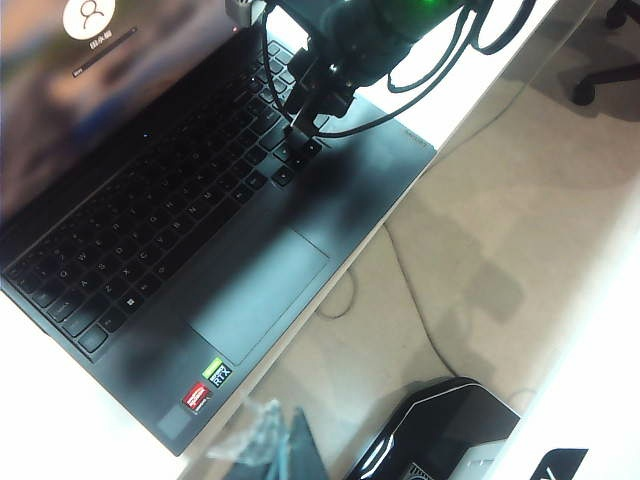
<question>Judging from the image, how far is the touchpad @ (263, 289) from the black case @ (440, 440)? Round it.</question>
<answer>75 centimeters</answer>
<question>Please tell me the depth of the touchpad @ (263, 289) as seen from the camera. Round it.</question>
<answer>39 centimeters</answer>
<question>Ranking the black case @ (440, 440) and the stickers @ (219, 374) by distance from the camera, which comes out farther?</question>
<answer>The black case</answer>
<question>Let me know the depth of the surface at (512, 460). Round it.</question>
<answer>38 centimeters</answer>
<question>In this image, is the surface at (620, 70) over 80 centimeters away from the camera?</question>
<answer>Yes</answer>
